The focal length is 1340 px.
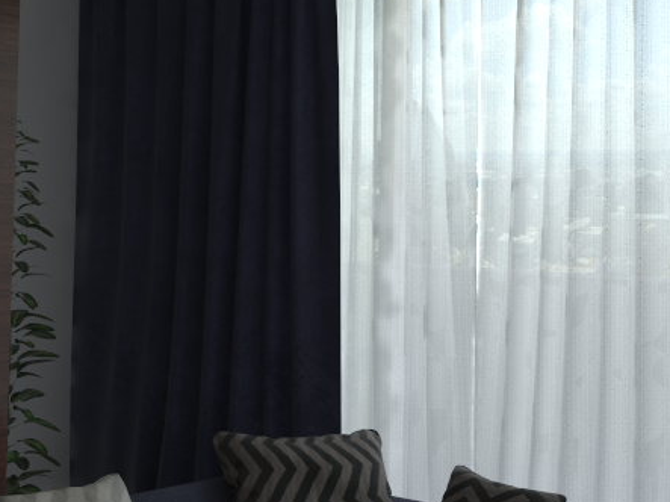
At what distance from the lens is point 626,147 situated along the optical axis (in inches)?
184

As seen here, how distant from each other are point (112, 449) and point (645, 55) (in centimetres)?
306

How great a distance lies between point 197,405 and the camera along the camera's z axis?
232 inches

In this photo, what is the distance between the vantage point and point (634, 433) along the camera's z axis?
15.2 feet

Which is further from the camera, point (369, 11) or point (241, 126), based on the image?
point (241, 126)

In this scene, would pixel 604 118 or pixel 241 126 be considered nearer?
pixel 604 118

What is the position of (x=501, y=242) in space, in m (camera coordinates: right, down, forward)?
(0.61, -0.03, 4.99)

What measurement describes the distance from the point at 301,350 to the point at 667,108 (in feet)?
5.79

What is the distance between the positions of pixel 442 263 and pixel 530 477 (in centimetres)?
84

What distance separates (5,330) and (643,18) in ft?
8.14

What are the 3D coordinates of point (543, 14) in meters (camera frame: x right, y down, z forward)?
(0.76, -0.86, 4.86)

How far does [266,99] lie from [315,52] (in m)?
0.30

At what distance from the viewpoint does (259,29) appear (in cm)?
557

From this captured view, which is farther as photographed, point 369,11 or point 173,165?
point 173,165

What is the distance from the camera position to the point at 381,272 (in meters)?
5.27

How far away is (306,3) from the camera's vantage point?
214 inches

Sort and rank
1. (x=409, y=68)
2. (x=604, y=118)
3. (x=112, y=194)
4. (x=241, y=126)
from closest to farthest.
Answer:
(x=604, y=118) < (x=409, y=68) < (x=241, y=126) < (x=112, y=194)

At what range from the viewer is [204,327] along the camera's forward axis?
18.8ft

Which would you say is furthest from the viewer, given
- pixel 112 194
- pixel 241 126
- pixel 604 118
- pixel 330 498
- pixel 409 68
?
pixel 112 194

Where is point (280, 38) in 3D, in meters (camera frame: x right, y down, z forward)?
(-0.23, -0.89, 5.51)

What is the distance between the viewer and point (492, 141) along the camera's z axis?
4.97 meters

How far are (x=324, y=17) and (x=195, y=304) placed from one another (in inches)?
55.1

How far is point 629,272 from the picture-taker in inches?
185
